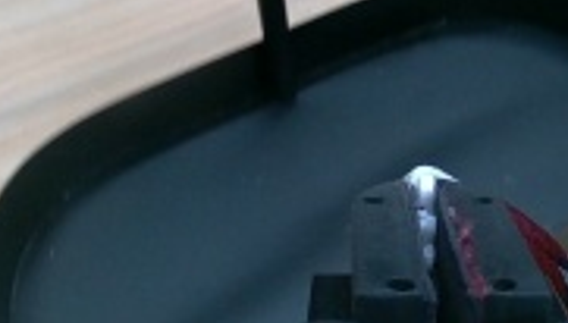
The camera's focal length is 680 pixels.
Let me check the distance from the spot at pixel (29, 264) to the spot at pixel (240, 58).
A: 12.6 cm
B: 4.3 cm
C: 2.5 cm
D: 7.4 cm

A

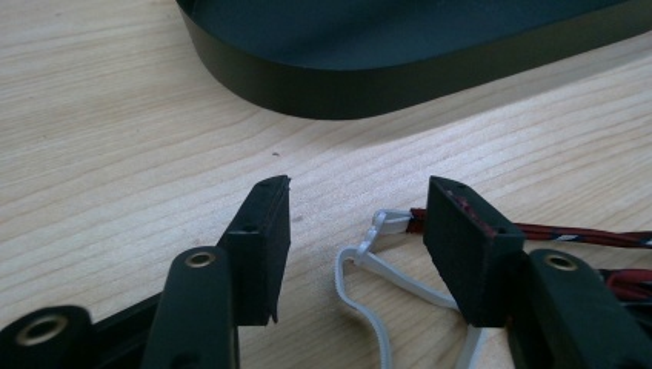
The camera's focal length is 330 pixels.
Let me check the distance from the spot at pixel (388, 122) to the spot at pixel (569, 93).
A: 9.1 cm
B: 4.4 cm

A

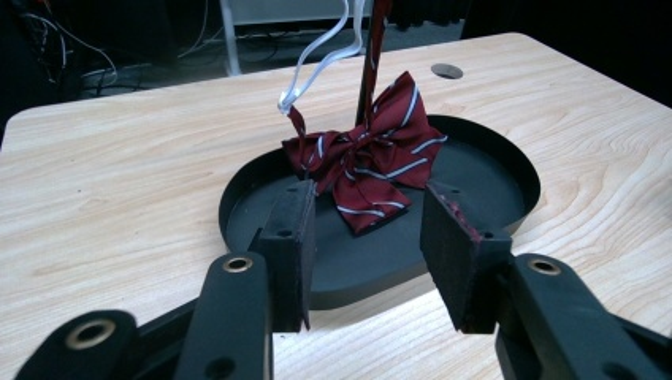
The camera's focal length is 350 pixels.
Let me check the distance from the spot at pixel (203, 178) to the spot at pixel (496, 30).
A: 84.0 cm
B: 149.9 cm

B

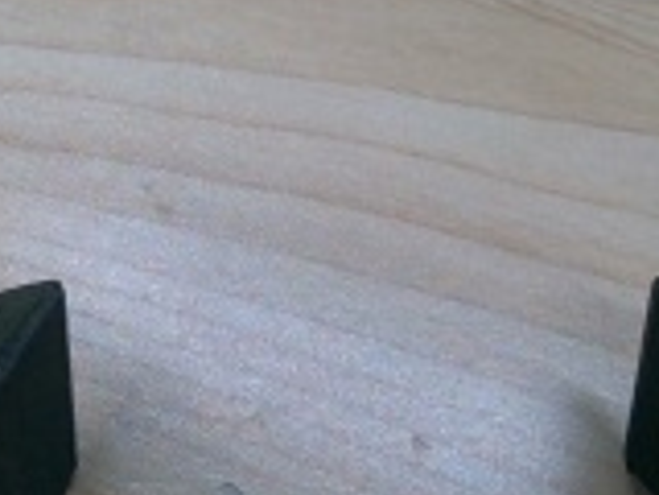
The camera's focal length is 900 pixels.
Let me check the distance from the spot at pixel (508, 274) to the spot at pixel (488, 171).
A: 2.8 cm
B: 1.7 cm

B

